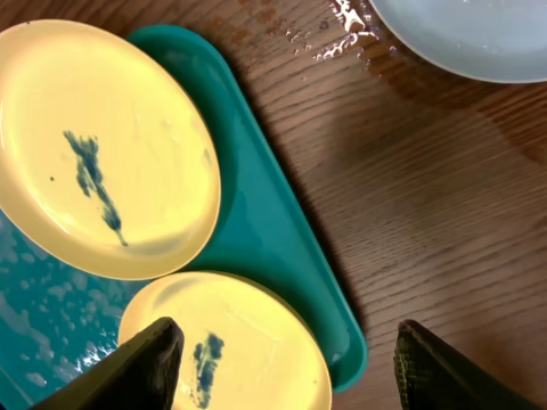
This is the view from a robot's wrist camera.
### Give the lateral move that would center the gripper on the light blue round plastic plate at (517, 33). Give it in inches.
right 5.0

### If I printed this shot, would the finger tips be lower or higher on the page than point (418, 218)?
lower

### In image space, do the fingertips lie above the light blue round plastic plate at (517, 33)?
no

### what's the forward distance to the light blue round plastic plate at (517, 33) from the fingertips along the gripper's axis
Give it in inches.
5.9

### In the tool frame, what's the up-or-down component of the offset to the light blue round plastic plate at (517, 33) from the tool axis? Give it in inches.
up 2.9

